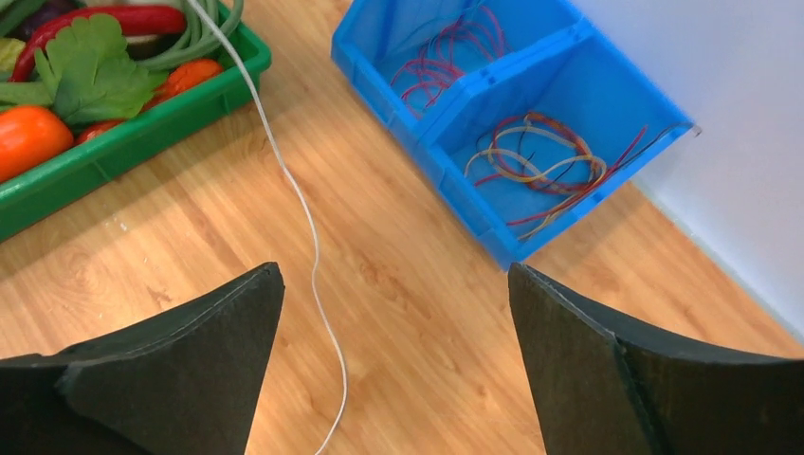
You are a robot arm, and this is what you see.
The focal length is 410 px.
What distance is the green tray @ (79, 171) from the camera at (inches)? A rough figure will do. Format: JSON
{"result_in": 13}
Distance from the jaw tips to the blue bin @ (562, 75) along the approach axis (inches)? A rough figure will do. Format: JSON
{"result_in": 14}
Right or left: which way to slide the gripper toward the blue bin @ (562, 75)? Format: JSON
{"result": "right"}
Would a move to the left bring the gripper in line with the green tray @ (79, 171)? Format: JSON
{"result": true}
